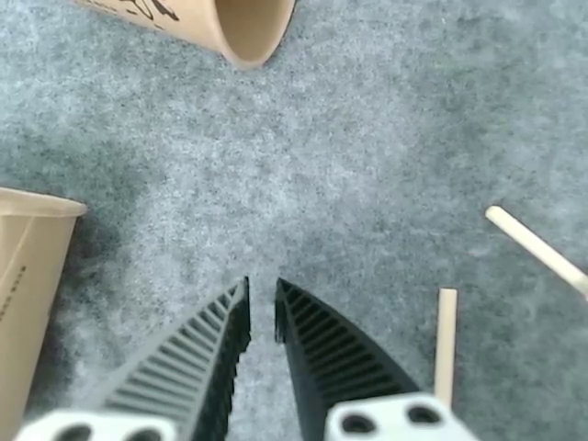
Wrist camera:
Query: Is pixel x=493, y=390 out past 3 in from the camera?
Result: yep
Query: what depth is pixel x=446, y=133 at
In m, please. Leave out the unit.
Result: 0.154
